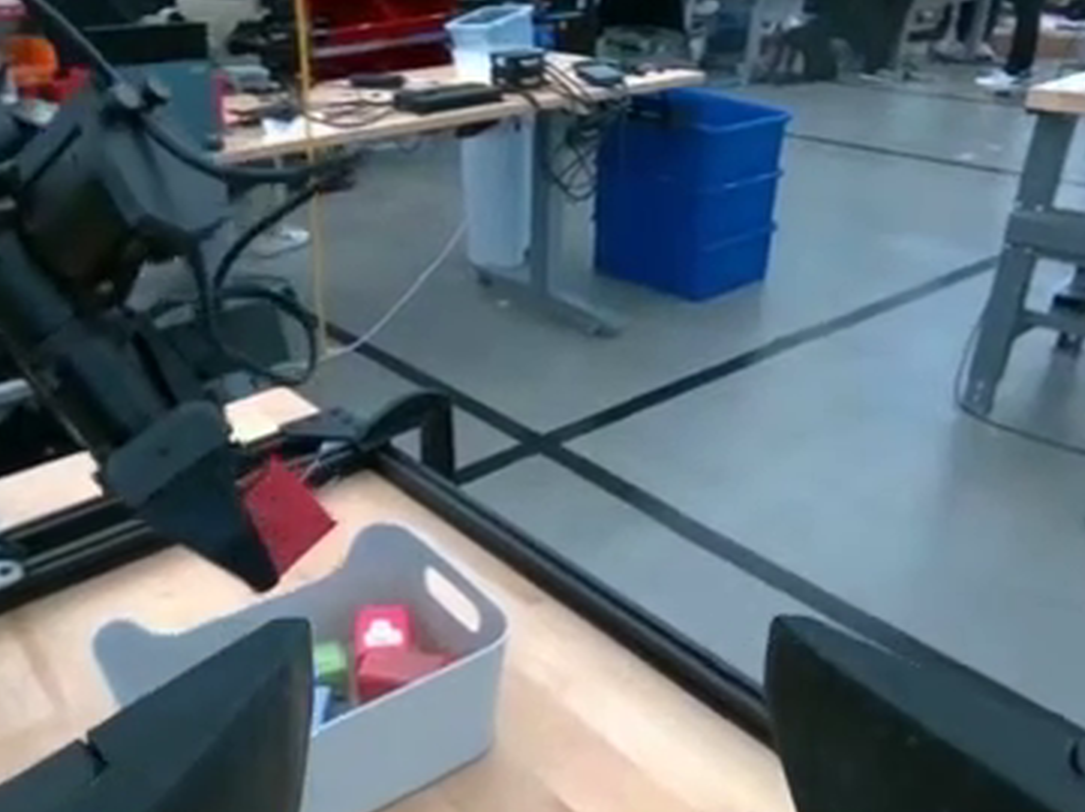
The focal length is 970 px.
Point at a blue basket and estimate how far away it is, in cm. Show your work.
Pixel: (695, 136)
Opposite edges: (623, 122), (779, 153)
Apparent size = √((779 − 623)² + (153 − 122)²) = 159 px
Real size ≈ 55.3 cm
Depth = focal length × real size / apparent size = 970 × 55.3 / 159 = 337.4 cm
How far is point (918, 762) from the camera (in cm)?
7.6
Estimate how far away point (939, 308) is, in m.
3.262
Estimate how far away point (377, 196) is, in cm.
473.0
